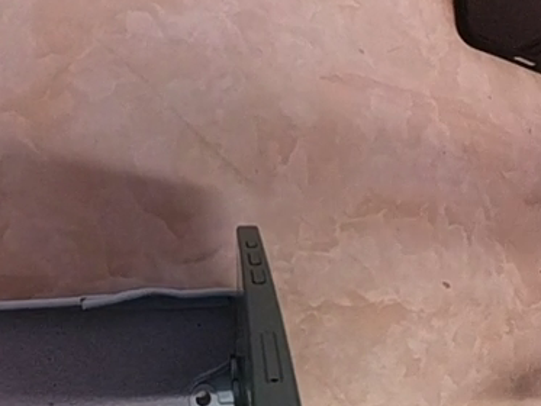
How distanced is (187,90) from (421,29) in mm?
144

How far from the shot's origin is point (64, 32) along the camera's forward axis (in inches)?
8.01

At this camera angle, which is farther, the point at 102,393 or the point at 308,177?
the point at 308,177

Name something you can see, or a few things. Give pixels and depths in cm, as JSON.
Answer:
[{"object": "dark phone", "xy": [270, 364], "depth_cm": 9.2}]

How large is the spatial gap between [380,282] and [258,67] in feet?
0.376

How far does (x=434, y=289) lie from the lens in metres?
0.244

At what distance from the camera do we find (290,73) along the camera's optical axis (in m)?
0.238

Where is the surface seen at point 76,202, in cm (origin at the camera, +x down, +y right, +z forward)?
(-0.1, -7.7, 19.3)

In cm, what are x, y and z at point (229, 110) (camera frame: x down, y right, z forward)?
(-4.1, -1.8, 22.4)

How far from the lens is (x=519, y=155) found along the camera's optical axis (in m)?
0.284

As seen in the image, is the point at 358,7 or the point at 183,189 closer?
the point at 183,189

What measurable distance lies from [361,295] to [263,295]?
0.125m

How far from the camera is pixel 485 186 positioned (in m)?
0.269

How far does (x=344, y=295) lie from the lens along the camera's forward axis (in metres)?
0.226

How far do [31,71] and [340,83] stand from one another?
0.472 ft

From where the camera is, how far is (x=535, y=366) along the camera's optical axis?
0.260 m

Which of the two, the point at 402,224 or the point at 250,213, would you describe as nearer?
the point at 250,213

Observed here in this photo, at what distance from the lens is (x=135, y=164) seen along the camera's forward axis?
0.204 meters
